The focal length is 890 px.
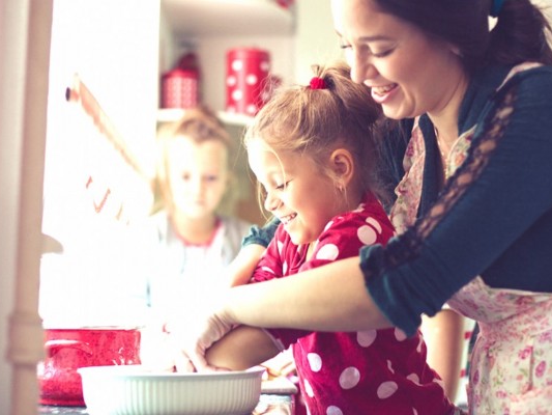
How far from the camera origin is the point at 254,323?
920 mm

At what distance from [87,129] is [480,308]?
2.45 ft

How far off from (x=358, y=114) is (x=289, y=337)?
42 cm

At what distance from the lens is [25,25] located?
733mm

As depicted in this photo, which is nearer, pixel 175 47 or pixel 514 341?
pixel 514 341

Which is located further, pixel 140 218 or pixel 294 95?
pixel 140 218

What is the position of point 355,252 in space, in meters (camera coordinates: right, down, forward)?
(0.10, 0.05, 1.06)

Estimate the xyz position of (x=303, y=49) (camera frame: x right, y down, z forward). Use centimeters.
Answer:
(11, -64, 360)

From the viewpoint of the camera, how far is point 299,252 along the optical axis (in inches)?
49.5

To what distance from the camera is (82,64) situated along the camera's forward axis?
1.58 meters

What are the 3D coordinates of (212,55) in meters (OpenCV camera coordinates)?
(-0.28, -0.67, 3.94)

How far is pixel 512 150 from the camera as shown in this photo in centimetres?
86

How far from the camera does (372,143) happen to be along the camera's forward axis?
1.29m

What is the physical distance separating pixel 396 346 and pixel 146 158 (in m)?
1.97

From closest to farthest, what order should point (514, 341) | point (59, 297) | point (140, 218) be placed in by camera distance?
1. point (514, 341)
2. point (59, 297)
3. point (140, 218)

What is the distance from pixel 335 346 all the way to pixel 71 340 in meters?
0.33

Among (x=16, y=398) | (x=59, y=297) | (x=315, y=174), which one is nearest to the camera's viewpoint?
(x=16, y=398)

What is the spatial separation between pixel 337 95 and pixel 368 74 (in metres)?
0.26

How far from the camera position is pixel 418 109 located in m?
1.05

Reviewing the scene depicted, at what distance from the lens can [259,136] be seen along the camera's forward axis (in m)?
1.26

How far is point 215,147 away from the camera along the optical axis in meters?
3.47

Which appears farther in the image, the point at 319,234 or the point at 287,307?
the point at 319,234

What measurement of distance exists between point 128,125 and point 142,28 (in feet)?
1.06
